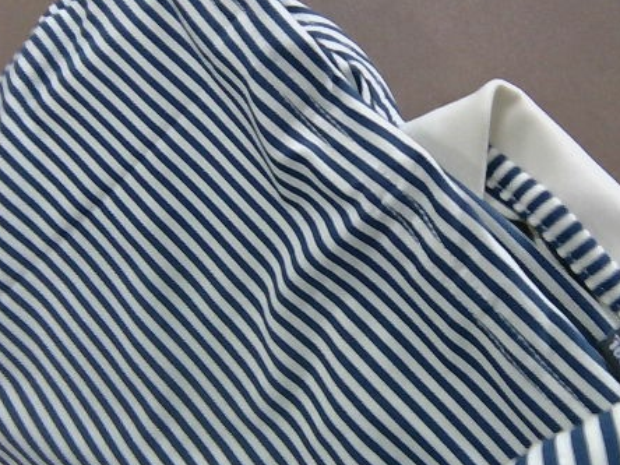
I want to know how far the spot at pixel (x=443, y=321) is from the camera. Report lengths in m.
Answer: 0.203 m.
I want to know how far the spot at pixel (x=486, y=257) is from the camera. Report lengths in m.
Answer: 0.197 m.
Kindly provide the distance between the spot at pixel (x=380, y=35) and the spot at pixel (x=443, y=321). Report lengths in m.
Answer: 0.103 m.
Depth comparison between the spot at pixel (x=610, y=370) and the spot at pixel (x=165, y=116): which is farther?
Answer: The spot at pixel (x=165, y=116).
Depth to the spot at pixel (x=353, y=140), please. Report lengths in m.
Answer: 0.214 m.
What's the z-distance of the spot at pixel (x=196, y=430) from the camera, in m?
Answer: 0.229 m.
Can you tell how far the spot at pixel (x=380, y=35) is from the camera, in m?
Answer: 0.230 m.
